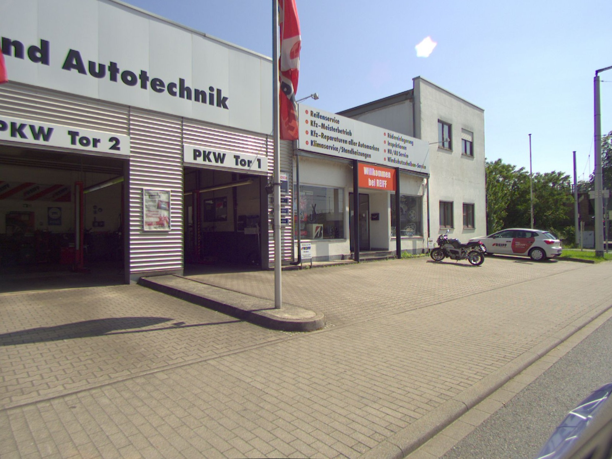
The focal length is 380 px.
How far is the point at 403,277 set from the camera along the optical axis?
11.5m

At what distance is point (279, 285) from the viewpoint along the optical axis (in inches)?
364

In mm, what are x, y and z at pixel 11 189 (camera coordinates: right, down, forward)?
(-11971, -1565, 14544)

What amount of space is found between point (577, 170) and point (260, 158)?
131 ft

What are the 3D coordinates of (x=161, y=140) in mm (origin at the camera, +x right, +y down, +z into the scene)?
(-3790, -2258, 9663)

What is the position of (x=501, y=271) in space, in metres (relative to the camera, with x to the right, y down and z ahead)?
(6.69, 1.36, 13.67)

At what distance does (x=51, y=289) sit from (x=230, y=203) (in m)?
8.23

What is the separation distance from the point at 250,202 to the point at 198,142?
14.7 ft

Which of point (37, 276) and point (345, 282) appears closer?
point (345, 282)

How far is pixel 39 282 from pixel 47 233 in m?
7.20

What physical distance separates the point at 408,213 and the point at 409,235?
1418 millimetres

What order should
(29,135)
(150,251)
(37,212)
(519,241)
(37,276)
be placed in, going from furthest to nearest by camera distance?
(519,241)
(37,212)
(37,276)
(150,251)
(29,135)

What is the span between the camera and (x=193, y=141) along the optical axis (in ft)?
33.9

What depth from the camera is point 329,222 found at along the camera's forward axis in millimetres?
15770

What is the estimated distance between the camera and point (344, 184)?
15.1 meters

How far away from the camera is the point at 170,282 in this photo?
866 cm

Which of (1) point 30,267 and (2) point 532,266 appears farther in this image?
(2) point 532,266

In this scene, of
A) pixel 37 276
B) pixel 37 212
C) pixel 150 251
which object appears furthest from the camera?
pixel 37 212

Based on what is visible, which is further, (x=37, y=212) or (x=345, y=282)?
(x=37, y=212)

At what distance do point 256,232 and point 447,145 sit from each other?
1410 cm

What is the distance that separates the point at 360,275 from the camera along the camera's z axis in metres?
11.6

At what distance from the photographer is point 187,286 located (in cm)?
815

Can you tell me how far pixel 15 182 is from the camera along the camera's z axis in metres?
14.6
